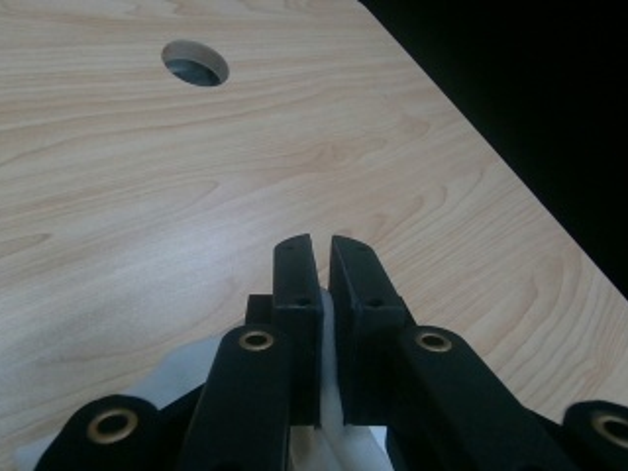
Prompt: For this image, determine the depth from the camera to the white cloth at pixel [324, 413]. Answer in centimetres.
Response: 8.5 centimetres.

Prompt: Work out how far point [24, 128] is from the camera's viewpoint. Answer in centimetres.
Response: 21.9 centimetres.

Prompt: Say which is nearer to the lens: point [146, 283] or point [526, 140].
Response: Point [146, 283].

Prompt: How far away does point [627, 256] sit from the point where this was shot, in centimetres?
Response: 45.8 centimetres.

